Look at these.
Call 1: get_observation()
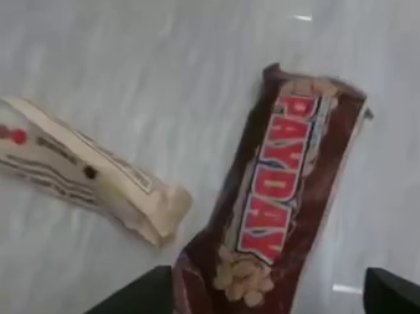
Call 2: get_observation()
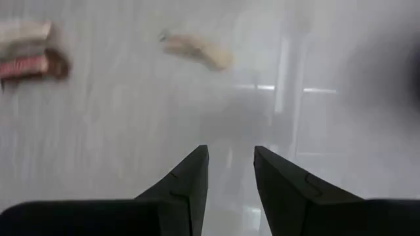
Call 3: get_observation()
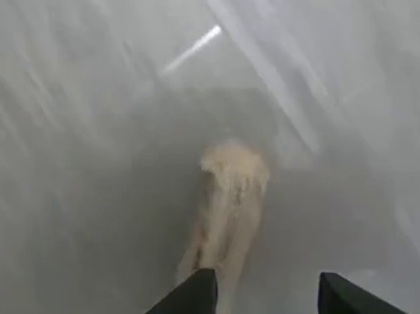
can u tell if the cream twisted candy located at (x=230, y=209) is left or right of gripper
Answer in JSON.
{"estimate": "left"}
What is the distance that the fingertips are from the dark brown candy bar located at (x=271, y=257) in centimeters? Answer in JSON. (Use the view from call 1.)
{"estimate_cm": 1.0}
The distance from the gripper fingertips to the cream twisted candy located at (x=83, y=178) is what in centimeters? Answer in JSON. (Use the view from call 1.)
{"estimate_cm": 6.7}
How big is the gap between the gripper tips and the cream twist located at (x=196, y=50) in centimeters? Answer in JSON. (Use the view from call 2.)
{"estimate_cm": 15.9}
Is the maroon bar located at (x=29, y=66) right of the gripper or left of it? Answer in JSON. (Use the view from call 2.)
{"estimate": "left"}
